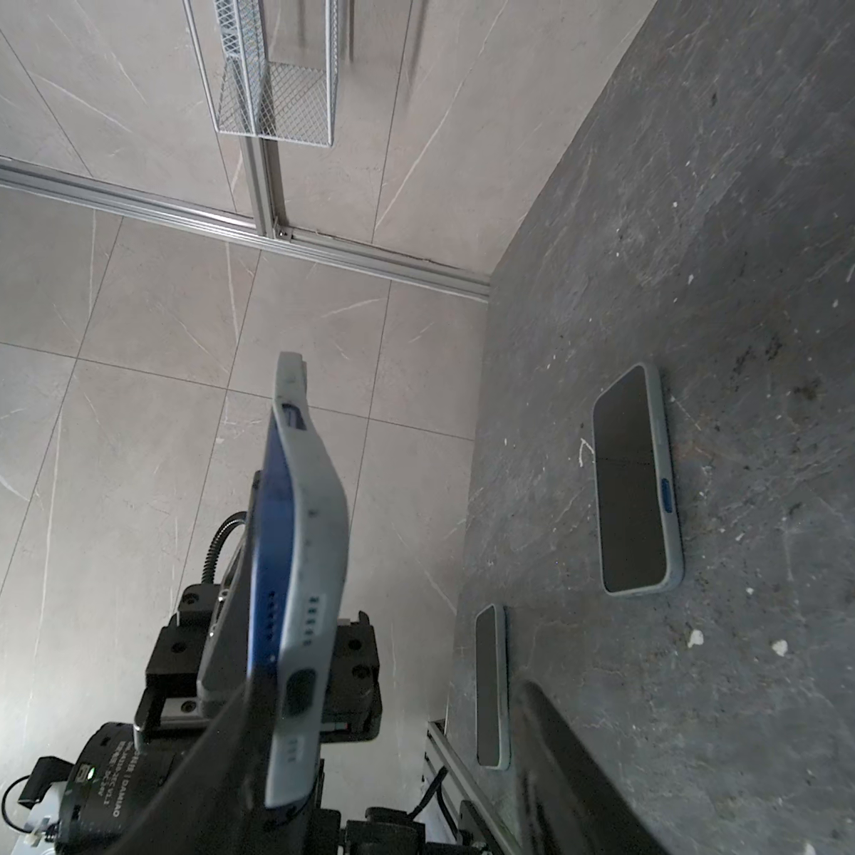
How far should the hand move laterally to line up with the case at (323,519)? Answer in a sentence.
The TCP must translate sideways to align with the case at (323,519), by 1.2 centimetres left.
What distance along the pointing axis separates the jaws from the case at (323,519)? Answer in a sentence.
The along-axis distance from the fingertips to the case at (323,519) works out to 1.1 centimetres.
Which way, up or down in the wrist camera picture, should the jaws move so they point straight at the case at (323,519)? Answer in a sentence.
To line up on the case at (323,519), the camera view shows the gripper should go up.
